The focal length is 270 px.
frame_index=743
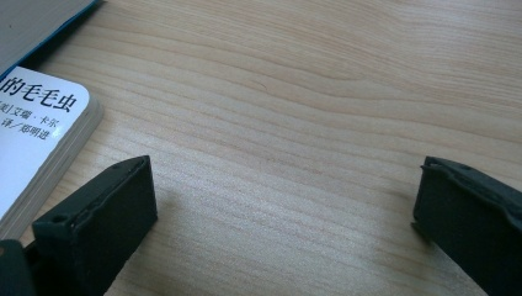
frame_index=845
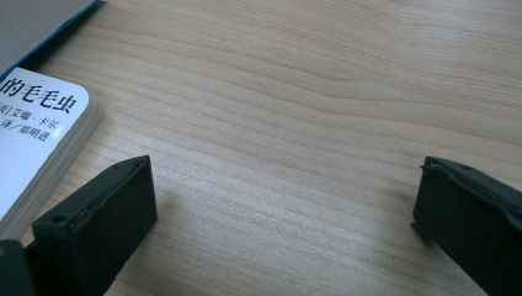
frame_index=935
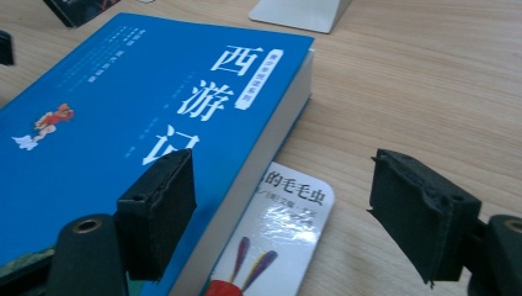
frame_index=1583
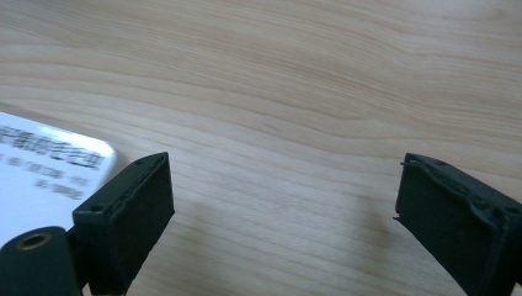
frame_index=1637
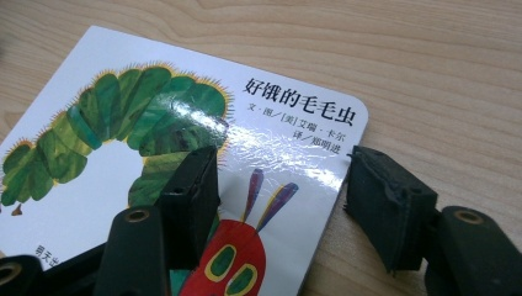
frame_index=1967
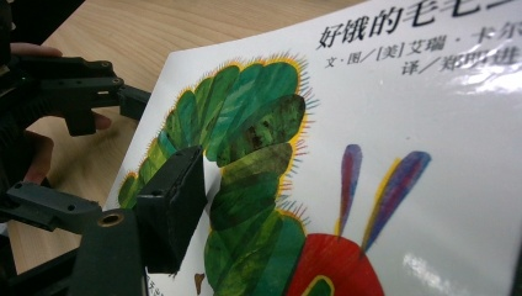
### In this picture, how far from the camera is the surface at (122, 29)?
0.322 meters.

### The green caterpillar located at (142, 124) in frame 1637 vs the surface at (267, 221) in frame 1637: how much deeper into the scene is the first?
0.051 meters.

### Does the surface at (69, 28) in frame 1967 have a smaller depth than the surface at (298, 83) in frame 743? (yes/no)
No.

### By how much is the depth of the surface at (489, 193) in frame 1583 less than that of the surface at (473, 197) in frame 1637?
0.034 meters.

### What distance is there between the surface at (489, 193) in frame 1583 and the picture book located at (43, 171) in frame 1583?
0.151 meters.

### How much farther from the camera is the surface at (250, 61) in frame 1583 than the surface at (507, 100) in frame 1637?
0.039 meters.

